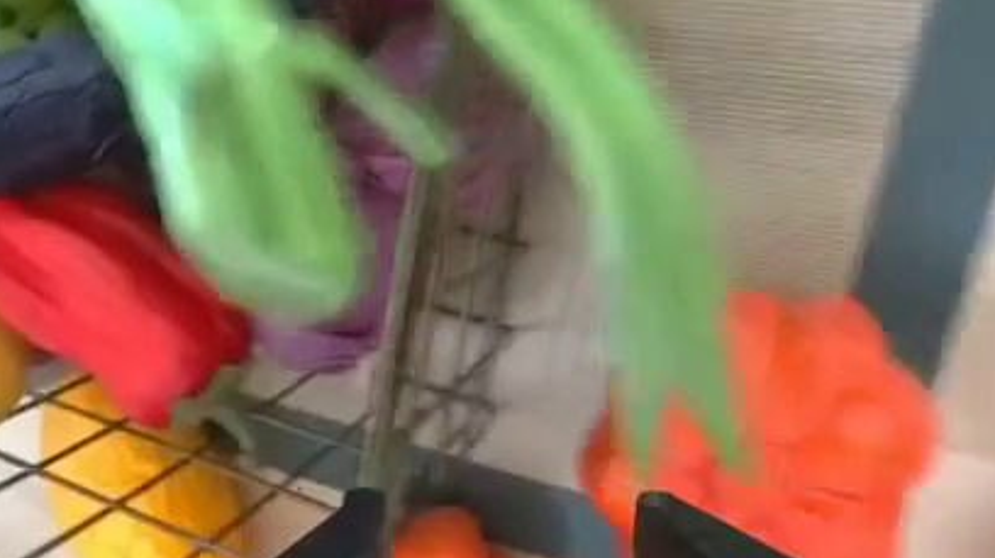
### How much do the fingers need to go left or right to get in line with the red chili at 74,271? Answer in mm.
90 millimeters to the left.

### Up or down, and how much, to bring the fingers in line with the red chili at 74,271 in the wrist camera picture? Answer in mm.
Should be 20 millimeters up.

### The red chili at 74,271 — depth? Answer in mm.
Somewhere near 169 millimeters.

